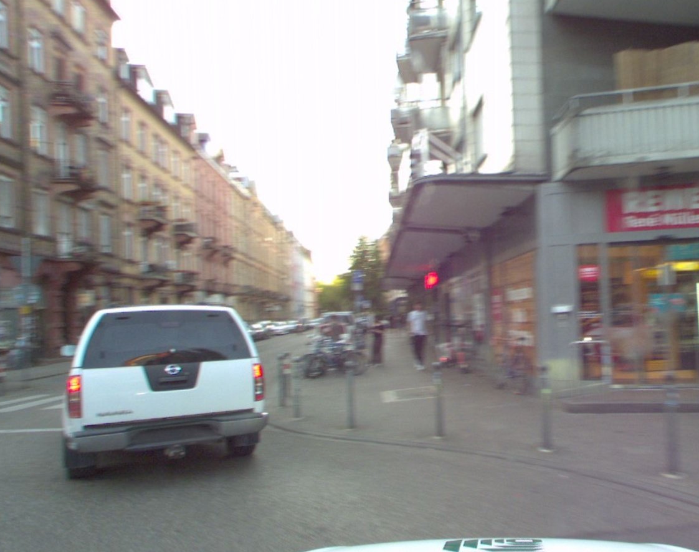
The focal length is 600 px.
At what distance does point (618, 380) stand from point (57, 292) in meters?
27.0

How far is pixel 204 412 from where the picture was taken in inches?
250

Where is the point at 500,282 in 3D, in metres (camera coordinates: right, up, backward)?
(3.26, -0.14, -12.39)

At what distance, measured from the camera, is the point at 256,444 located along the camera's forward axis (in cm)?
703

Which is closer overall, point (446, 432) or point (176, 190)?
point (446, 432)

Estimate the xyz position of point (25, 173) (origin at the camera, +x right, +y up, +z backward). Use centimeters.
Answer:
(-1248, 400, -2833)

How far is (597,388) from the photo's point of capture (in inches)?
348

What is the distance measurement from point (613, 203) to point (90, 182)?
2779cm

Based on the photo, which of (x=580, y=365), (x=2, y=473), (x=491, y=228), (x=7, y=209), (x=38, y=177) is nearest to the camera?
(x=2, y=473)

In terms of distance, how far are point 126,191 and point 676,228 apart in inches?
1414

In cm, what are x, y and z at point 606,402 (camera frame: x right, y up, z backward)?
(360, -173, -778)

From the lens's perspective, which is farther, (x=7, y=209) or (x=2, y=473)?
(x=7, y=209)

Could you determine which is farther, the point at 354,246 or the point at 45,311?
the point at 354,246

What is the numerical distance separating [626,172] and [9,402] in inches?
557

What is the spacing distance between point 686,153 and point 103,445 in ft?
25.5

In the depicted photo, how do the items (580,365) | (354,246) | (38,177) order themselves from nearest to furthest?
(580,365), (38,177), (354,246)

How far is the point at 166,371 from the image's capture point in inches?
247

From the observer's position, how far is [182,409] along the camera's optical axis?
6.23 meters

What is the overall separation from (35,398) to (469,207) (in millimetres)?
11407

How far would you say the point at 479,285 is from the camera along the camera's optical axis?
14.8 m

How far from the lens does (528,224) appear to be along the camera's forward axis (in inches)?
398

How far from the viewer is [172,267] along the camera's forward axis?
4576cm

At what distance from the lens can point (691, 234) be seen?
8.34 m
